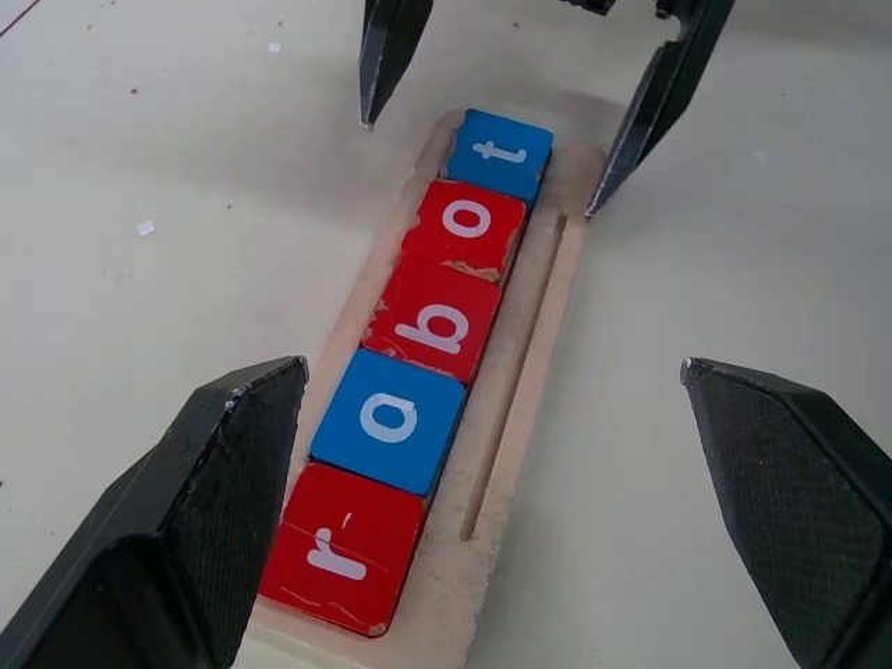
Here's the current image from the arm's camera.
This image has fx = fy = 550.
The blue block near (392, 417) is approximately 31 mm in width.
